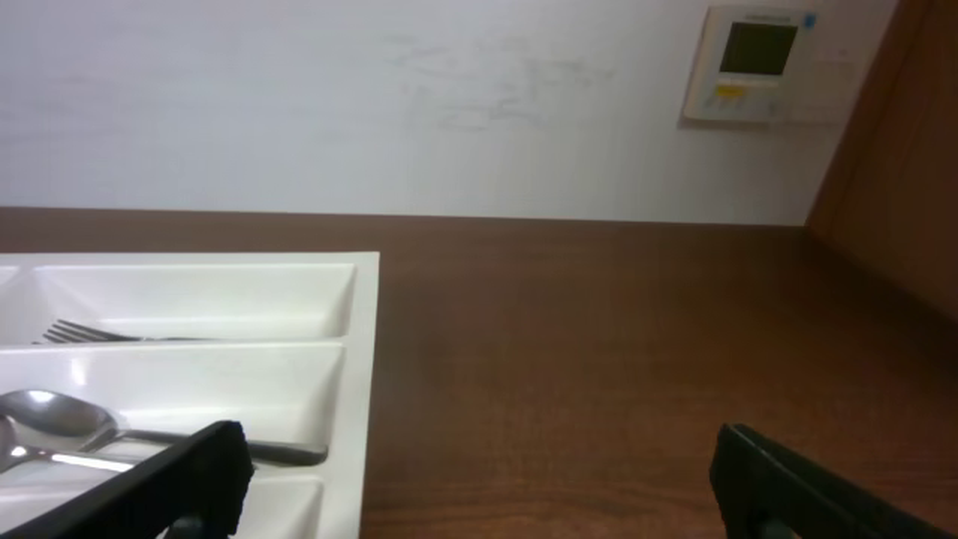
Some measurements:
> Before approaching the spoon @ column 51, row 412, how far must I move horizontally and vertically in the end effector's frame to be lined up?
Left: 25.5 centimeters; down: 12.8 centimeters
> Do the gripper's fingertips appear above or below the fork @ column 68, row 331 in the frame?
Below
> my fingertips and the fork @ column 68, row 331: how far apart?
41.0 centimeters
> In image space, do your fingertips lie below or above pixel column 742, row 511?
Above
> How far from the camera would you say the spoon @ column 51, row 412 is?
28.9 centimeters
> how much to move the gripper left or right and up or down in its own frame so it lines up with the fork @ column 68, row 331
Left: 31.0 centimeters; down: 12.4 centimeters
